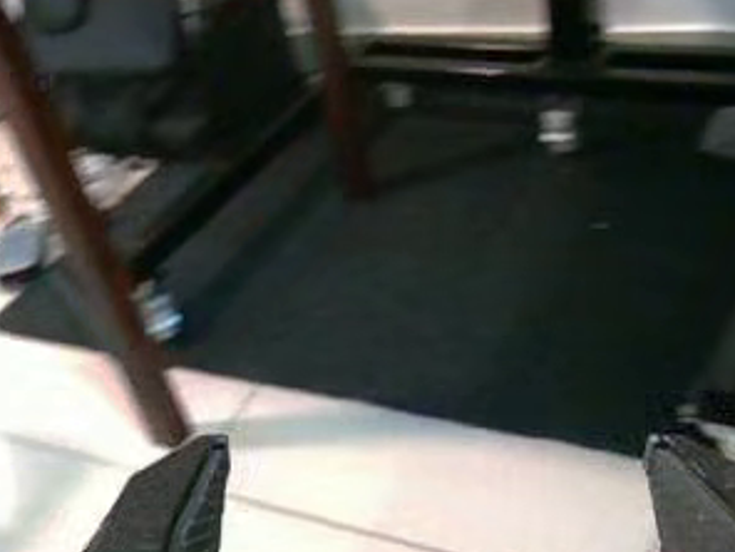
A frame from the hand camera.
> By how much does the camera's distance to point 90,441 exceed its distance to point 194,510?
120.3 centimeters
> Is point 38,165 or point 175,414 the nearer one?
point 38,165
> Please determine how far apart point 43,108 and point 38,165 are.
5.8 centimeters
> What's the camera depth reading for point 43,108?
98.1 centimeters
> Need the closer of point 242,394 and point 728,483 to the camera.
point 728,483
